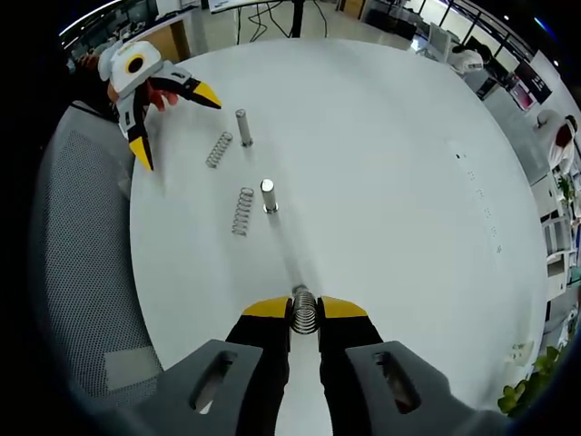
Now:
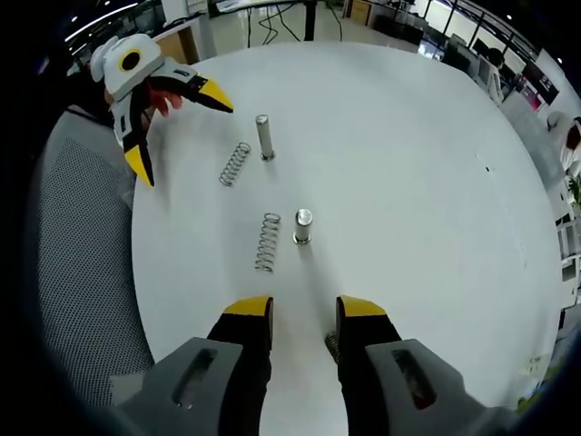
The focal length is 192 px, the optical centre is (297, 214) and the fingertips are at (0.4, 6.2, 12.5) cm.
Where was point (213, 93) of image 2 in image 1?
[205, 92]
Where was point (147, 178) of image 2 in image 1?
[148, 164]
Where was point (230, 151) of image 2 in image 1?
[215, 139]
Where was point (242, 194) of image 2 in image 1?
[224, 174]
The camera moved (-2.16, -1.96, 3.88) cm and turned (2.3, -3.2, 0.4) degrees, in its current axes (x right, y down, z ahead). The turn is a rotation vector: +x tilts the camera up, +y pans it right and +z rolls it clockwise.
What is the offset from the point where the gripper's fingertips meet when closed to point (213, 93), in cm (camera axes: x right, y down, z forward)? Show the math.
In image 1: (205, 92)
Lens distortion: too large to triangulate
Estimated depth ≈ 16.2 cm
Right of the camera ≈ -9.0 cm
Down from the camera ≈ -13.1 cm
From the fingertips = (right, down, depth) − fingertips = (-9.0, -13.1, 16.2) − (0.4, 6.2, 12.5) = (-9.4, -19.3, 3.7) cm
Between the fingers? no
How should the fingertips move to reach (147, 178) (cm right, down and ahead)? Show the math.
In image 1: (148, 164)
Lens distortion: too large to triangulate
Estimated depth ≈ 14.4 cm
Right of the camera ≈ -14.8 cm
Down from the camera ≈ -3.6 cm
From the fingertips = (right, down, depth) − fingertips = (-14.8, -3.6, 14.4) − (0.4, 6.2, 12.5) = (-15.2, -9.8, 1.9) cm
Between the fingers? no
